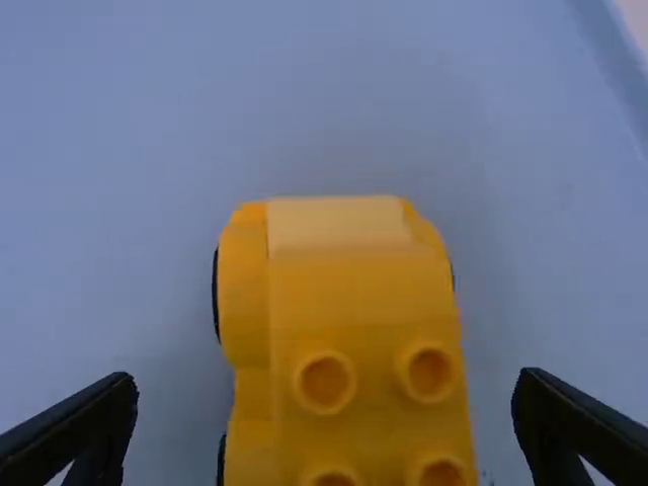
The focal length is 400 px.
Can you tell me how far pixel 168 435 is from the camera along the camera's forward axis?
0.378 feet

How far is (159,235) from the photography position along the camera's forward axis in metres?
0.124

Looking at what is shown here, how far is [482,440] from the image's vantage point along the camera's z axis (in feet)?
0.417

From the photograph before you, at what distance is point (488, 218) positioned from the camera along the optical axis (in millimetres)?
139

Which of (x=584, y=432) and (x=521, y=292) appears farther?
(x=521, y=292)

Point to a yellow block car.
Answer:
[349, 303]

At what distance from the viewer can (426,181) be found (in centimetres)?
13.8

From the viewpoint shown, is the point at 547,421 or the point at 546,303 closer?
the point at 547,421

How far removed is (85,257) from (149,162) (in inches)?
1.39

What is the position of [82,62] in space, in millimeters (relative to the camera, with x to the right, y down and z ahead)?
(-80, -61, 129)

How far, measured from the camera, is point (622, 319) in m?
0.140

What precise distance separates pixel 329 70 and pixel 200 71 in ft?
0.145

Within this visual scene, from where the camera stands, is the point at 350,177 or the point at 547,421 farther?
the point at 350,177

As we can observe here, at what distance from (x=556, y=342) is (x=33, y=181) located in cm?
17.8

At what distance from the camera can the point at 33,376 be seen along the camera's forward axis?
0.114 metres

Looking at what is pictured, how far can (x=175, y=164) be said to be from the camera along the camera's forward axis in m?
0.128

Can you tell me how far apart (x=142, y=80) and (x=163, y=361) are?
9.1 centimetres

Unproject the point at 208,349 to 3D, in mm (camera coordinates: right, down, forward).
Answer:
(-36, 31, 121)
